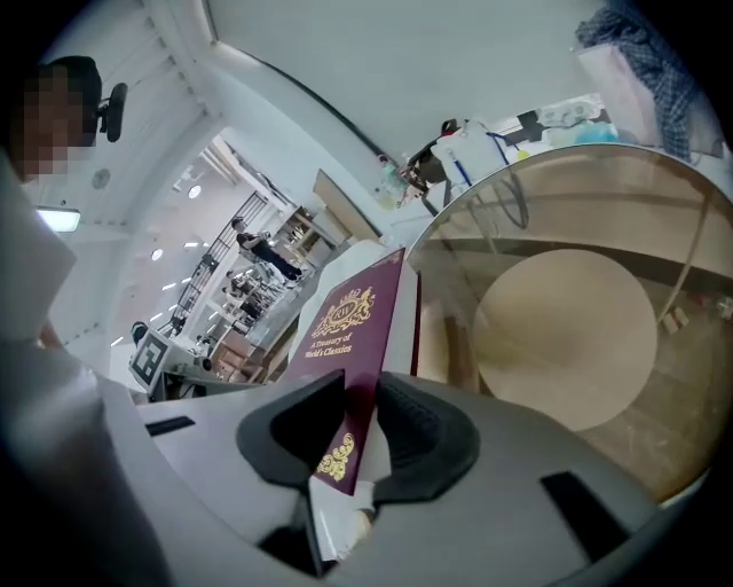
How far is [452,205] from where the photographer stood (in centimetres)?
40.5

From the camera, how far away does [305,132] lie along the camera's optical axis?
897mm

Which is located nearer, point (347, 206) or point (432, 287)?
point (432, 287)

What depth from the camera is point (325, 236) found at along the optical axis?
2.394 metres

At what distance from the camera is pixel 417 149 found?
2.593 feet

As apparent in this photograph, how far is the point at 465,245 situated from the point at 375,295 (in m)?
0.414

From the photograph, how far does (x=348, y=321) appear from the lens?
0.143 m

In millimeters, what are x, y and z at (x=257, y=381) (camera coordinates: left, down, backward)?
(1522, 1307, -2043)

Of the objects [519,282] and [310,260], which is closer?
[519,282]

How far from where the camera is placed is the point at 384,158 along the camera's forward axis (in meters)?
1.004

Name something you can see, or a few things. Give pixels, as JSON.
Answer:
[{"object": "table", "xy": [560, 334]}]

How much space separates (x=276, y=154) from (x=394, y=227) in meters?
1.590

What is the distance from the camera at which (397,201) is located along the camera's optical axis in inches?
41.02

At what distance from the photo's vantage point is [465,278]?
439 millimetres

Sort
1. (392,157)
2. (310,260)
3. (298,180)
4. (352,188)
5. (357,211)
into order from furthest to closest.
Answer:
(310,260)
(298,180)
(357,211)
(352,188)
(392,157)

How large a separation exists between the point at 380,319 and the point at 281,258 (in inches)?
123.31

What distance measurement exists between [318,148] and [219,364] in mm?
2677

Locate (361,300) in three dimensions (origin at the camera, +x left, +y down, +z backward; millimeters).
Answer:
(3, 11, -150)
